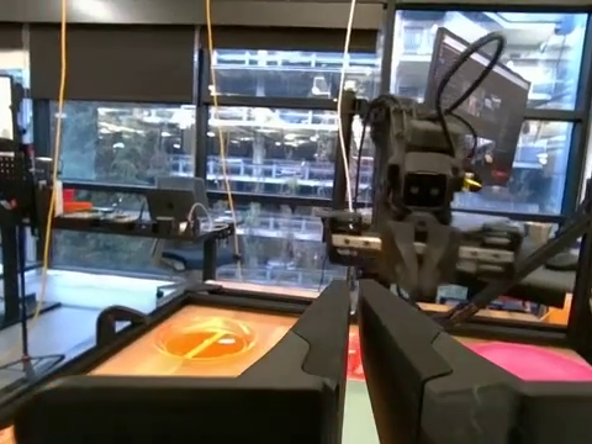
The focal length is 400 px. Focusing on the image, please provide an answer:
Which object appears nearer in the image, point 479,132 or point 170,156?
point 479,132

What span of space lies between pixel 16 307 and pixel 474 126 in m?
2.768

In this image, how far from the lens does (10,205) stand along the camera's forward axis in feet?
6.731

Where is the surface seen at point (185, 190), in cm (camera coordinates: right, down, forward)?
(-63.3, -18.0, 233.1)

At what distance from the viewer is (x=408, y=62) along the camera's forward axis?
9.552ft

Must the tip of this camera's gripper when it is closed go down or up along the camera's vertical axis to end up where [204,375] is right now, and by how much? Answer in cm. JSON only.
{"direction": "down", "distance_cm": 18.1}

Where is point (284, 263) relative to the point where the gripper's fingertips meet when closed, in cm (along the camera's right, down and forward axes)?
(-10.9, 32.5, 322.9)

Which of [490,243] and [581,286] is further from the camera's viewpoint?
[581,286]

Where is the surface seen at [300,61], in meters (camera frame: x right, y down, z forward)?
(0.035, -1.214, 3.022)

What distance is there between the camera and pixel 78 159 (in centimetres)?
347.0

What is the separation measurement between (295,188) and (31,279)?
2040 mm

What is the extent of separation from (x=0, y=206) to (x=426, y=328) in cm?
249.4

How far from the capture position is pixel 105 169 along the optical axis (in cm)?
345.2

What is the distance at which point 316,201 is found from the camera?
322.4 cm

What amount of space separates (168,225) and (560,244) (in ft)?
5.806

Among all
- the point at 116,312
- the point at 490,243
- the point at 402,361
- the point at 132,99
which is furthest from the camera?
the point at 132,99

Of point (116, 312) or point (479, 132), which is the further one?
point (479, 132)

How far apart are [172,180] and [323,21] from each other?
1.586 meters

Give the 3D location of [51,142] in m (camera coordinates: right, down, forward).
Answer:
(-1.983, -0.645, 3.308)

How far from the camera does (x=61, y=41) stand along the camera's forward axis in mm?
3141

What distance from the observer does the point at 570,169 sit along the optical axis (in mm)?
2909

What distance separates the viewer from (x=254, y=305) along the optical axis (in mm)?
771

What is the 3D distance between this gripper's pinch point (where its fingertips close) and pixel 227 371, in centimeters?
48.0

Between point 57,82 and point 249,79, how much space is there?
153.0 centimetres

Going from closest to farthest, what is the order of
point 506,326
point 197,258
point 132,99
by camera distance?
1. point 506,326
2. point 197,258
3. point 132,99

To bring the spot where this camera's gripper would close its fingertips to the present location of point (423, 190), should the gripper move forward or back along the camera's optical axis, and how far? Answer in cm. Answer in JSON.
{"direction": "forward", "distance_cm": 26.5}

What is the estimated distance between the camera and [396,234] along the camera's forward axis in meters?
0.364
